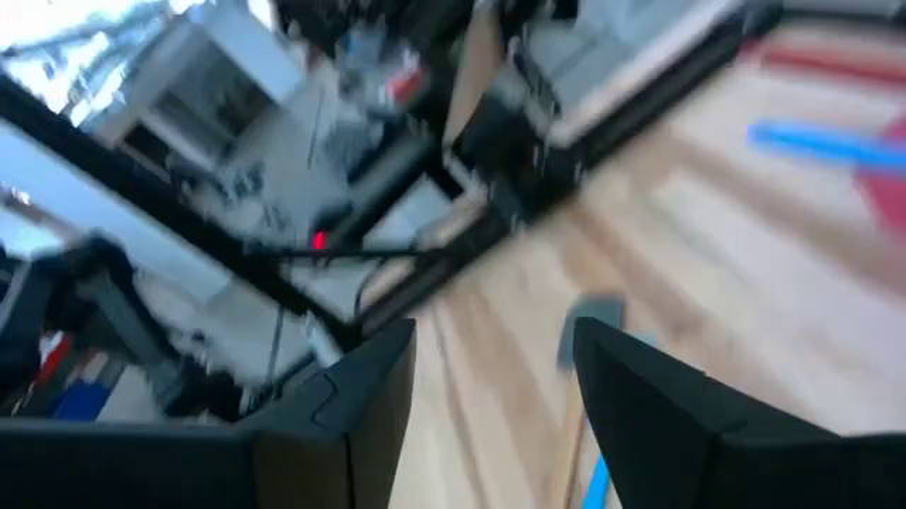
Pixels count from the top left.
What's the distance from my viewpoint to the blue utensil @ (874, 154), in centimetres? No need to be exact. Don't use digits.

Thirty-two centimetres

